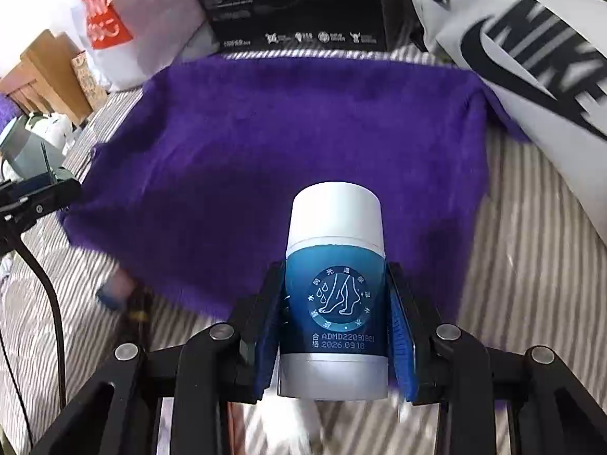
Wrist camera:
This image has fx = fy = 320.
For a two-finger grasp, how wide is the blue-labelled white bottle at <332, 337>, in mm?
about 32 mm

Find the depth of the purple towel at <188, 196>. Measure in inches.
about 9.6 in

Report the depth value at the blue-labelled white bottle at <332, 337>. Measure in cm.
about 8.5 cm

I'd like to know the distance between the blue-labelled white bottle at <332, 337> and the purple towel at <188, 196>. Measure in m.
about 0.203 m

